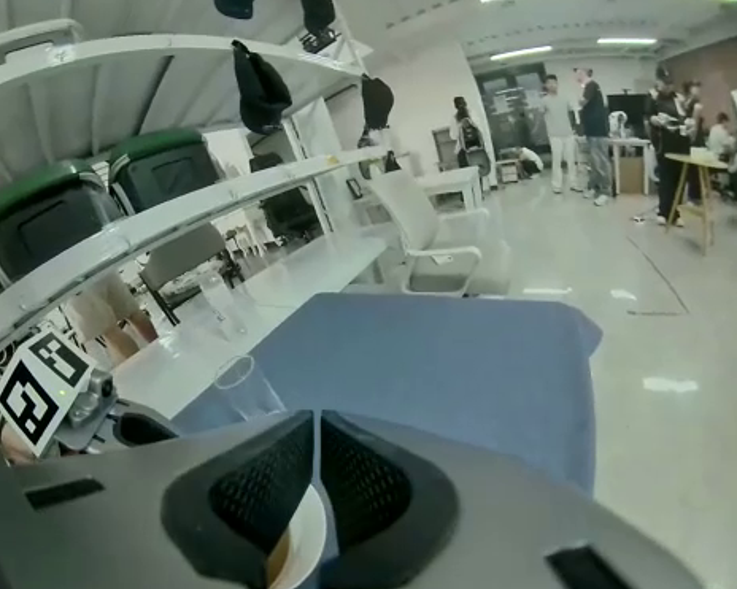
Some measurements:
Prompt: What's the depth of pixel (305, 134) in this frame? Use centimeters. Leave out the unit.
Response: 141.3

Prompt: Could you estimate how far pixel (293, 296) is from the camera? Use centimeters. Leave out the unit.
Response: 81.0

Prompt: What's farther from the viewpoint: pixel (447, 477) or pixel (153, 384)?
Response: pixel (153, 384)

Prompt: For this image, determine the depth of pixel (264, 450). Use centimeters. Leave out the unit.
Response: 6.5

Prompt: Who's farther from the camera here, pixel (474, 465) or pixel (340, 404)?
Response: pixel (340, 404)

